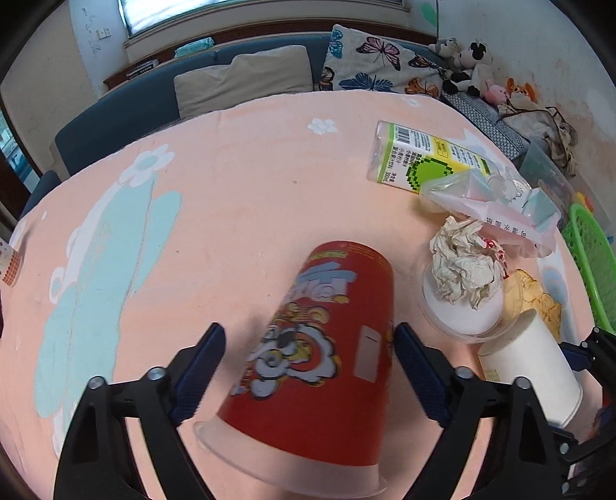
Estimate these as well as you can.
**Question:** Compare the depth of the spot at (506, 310) and the red cartoon-print cup at pixel (323, 346). Which is farther?
**Answer:** The spot at (506, 310).

**Question:** Can you tell how far the spot at (338, 139) is from the camera? Round it. Write numbers in words.
**Answer:** Ten inches.

**Question:** How far from the spot at (385, 148) is the spot at (207, 292)? Round it. Write numbers in words.
**Answer:** Seven inches.

**Question:** Point to a pink tablecloth.
**Answer:** (238, 184)

